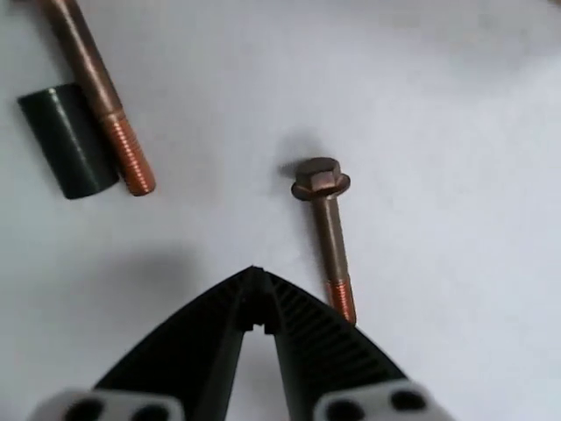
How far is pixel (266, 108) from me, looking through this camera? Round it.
roughly 15 centimeters
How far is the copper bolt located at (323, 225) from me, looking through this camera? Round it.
roughly 16 centimeters
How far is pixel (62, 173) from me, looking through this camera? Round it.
roughly 14 centimeters
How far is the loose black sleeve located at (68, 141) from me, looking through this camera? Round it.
roughly 13 centimeters
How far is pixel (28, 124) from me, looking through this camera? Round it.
roughly 13 centimeters
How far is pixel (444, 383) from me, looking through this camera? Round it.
roughly 20 centimeters
